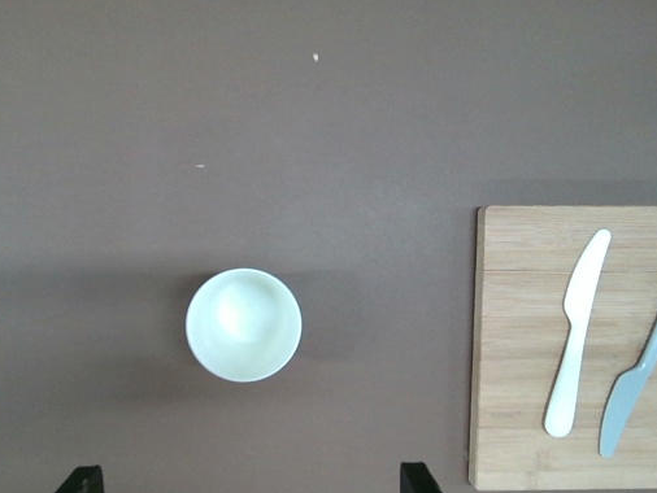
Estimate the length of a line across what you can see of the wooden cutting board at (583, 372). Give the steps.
True size ≈ 23.6 cm
Edges: (583, 206), (583, 488)
Apparent size = 488 - 206 = 282 px
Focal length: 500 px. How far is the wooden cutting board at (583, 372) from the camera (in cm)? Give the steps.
Depth = focal length * true size / apparent size = 500 * 23.6 / 282 = 41.8 cm
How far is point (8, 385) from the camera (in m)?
0.412
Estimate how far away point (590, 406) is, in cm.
41.4
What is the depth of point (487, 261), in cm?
40.3
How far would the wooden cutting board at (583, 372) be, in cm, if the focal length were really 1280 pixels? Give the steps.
Depth = focal length * true size / apparent size = 1280 * 23.6 / 282 = 107.1 cm
